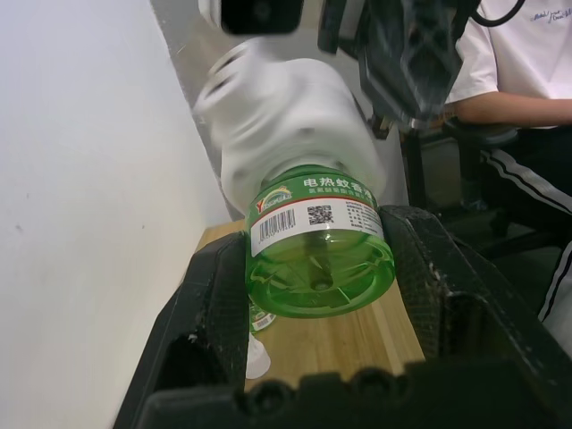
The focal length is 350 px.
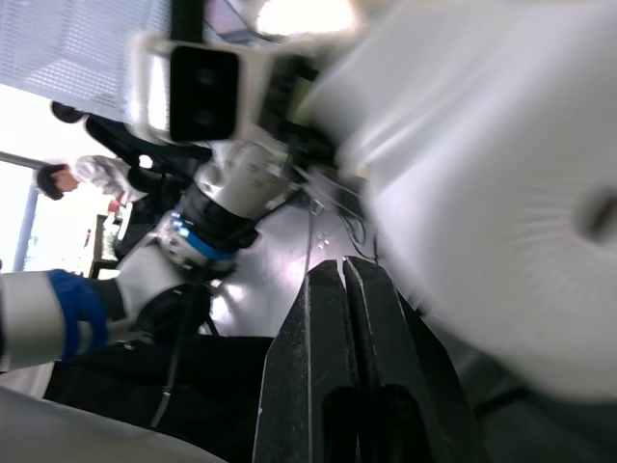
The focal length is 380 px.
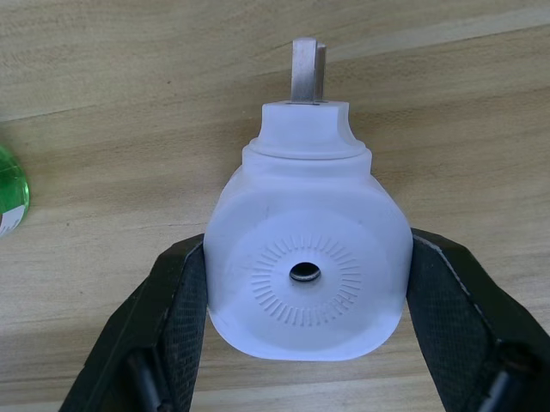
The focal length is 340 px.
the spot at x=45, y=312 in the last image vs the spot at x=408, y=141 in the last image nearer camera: spot at x=408, y=141 in the last image
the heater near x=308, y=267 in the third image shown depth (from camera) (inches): 4
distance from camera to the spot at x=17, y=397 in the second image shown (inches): 8
